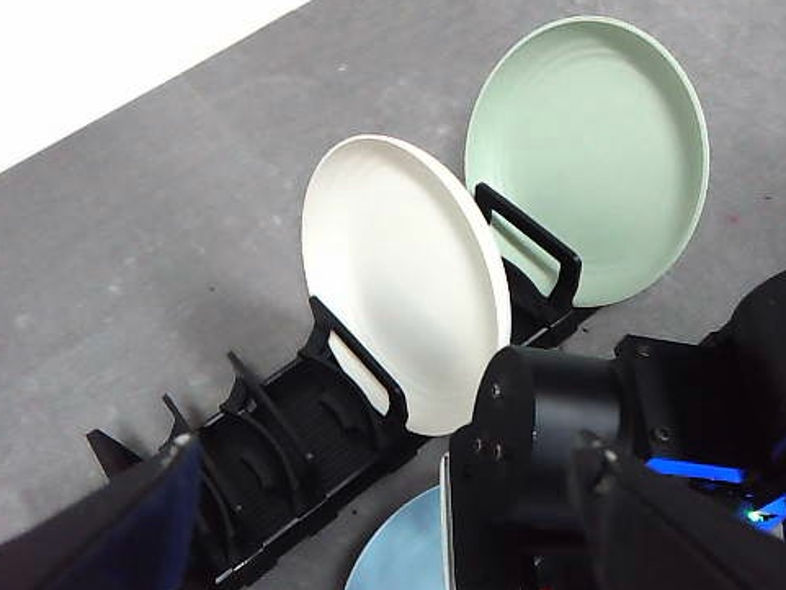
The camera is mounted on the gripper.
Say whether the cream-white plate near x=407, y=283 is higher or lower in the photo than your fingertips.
Higher
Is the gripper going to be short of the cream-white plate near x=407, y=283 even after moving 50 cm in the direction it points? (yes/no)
No
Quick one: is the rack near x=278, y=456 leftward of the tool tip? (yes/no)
Yes
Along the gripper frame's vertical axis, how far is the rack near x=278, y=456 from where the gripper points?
Down: 20.6 cm
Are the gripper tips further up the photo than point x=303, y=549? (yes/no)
Yes
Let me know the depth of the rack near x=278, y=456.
Approximately 51.6 cm
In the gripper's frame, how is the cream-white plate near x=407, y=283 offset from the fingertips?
Right: 1.4 cm, then down: 8.7 cm, then forward: 36.0 cm
